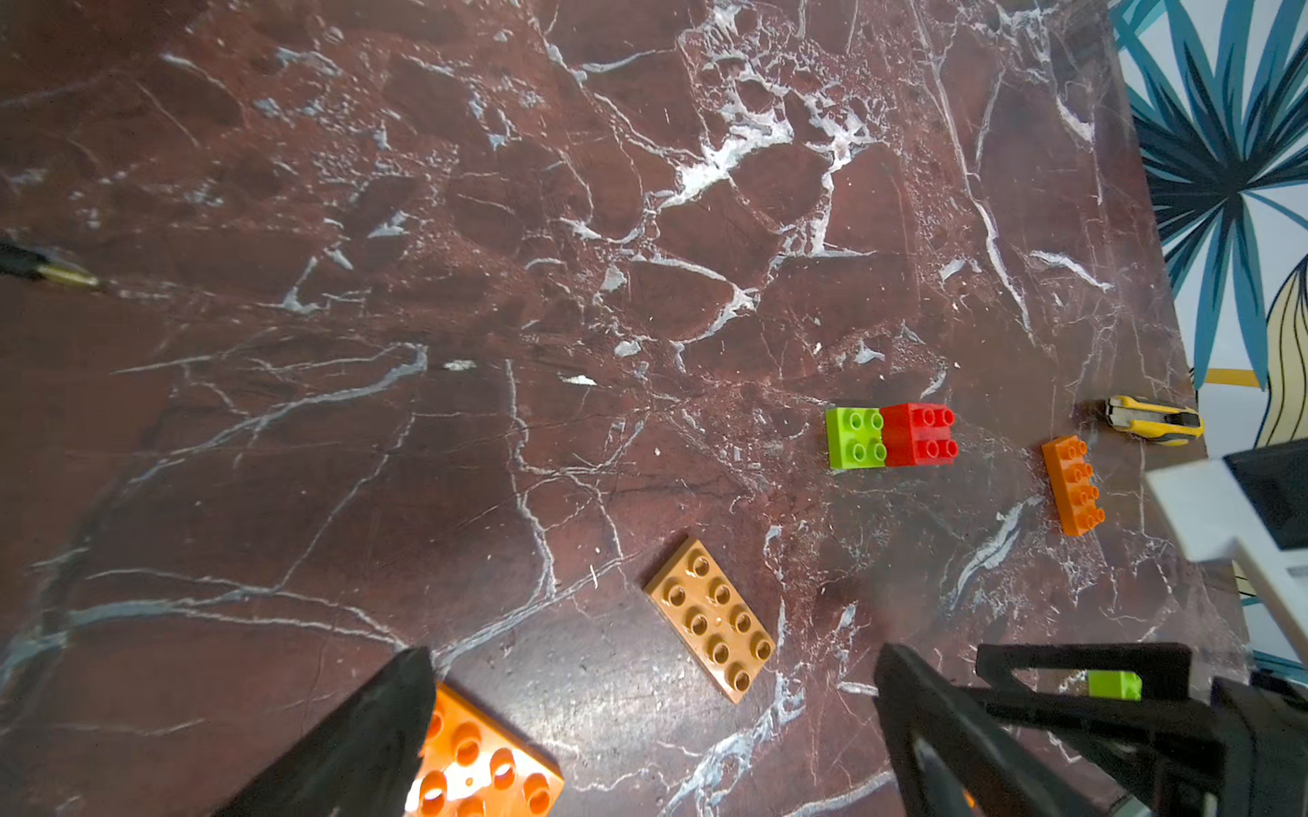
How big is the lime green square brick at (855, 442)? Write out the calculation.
Actual size ≈ 3.1 cm
Edge pixels: (854, 408), (857, 468)
Size in pixels = √((857 − 854)² + (468 − 408)²) = 60 px
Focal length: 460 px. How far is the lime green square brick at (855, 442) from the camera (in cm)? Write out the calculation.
Depth = focal length × actual size ÷ size in pixels = 460 × 3.1 ÷ 60 = 23.8 cm
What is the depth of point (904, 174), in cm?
31.9
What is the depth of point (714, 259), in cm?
24.4
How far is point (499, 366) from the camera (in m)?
0.191
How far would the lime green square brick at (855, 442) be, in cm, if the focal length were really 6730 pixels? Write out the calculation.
Depth = focal length × actual size ÷ size in pixels = 6730 × 3.1 ÷ 60 = 347.7 cm
